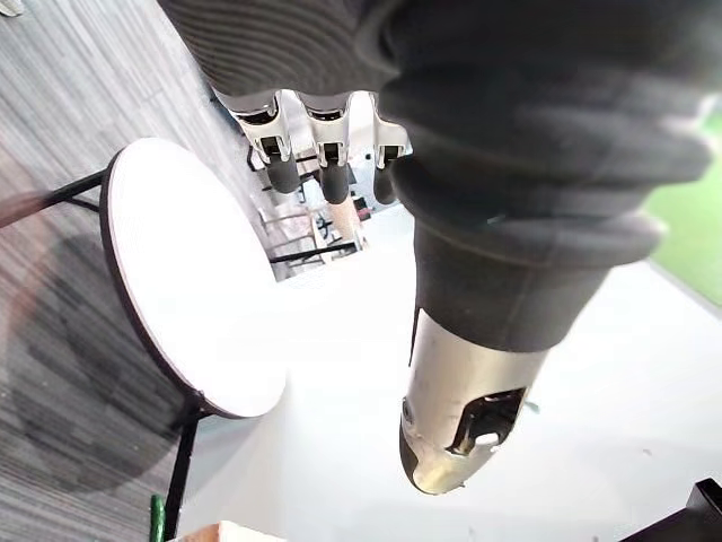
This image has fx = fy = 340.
The camera's distance to pixel (89, 468) is greater than its distance to pixel (573, 219) by seventy-two centimetres.
The direct distance between pixel (340, 302) and pixel (89, 468) works out to eighty centimetres.
Of pixel (597, 385) and pixel (245, 89), the camera is closer to pixel (245, 89).
Pixel (597, 385) and pixel (573, 219) sit about ninety centimetres from each other.
The distance from the camera to pixel (539, 256) is six centimetres.
